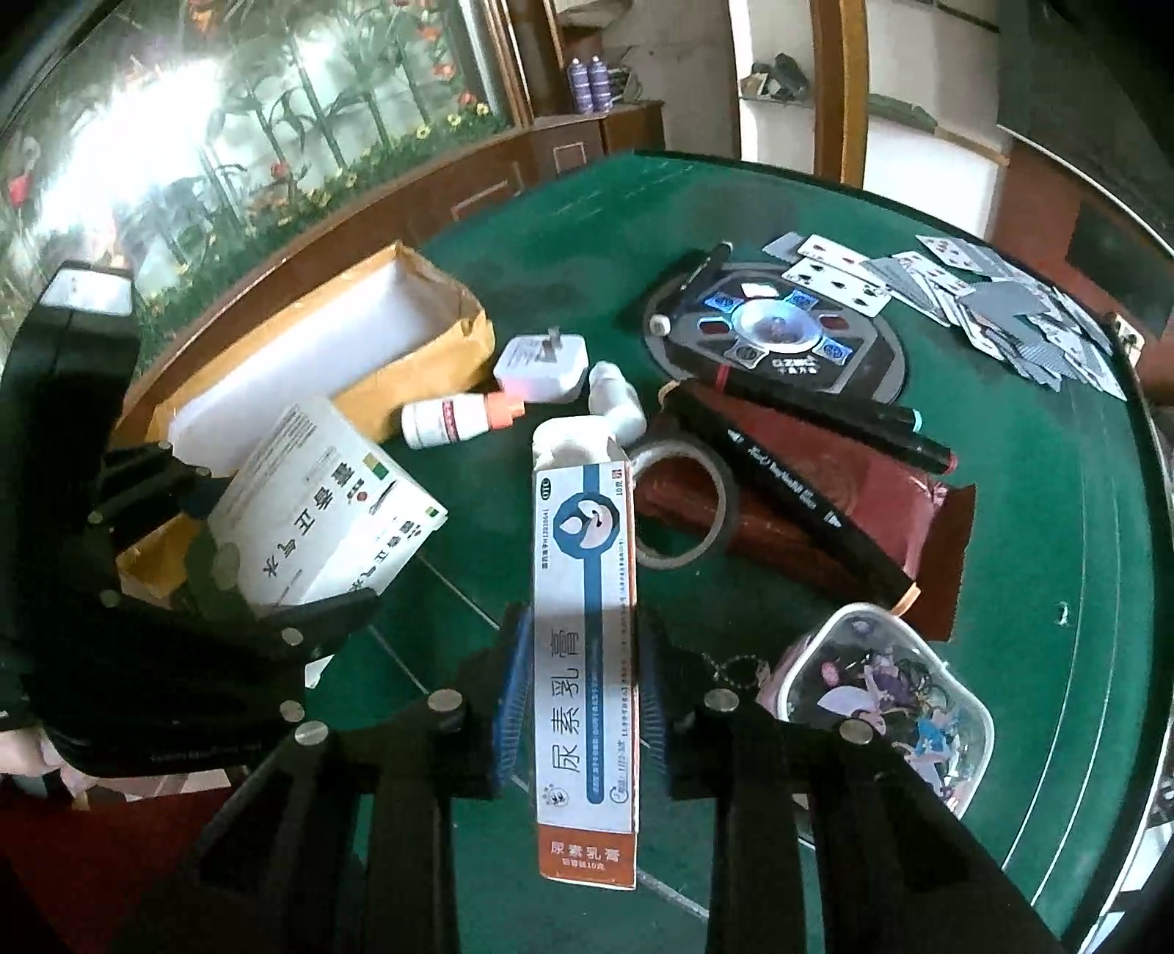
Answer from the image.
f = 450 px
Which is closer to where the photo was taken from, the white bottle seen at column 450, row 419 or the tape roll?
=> the tape roll
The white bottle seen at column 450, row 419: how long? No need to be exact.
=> 0.07 meters
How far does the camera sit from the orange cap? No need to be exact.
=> 0.25 meters
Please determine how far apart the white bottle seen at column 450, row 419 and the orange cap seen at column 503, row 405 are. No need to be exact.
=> 0.03 meters
